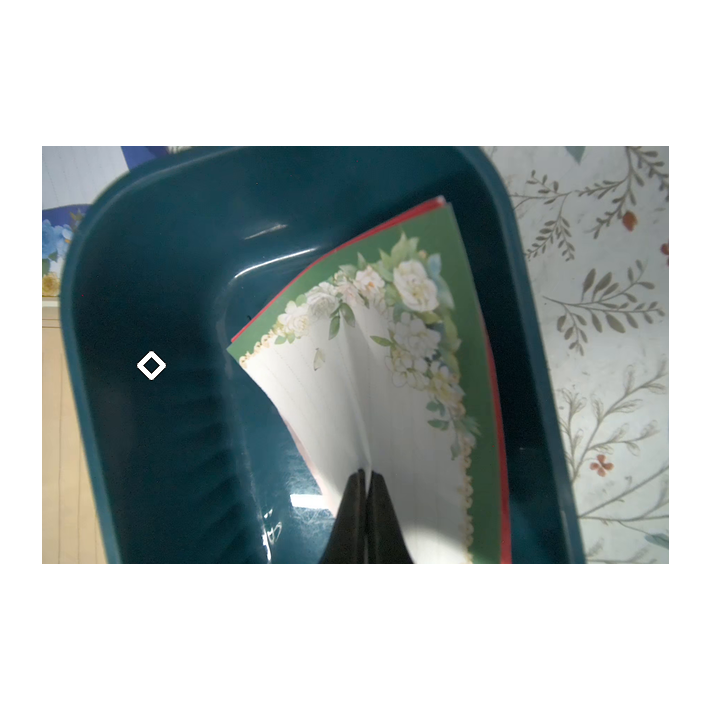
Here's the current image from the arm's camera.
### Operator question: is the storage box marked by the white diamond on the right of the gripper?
No.

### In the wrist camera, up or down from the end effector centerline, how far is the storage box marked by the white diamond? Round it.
0.04m up.

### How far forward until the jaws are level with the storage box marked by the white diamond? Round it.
0.03m.

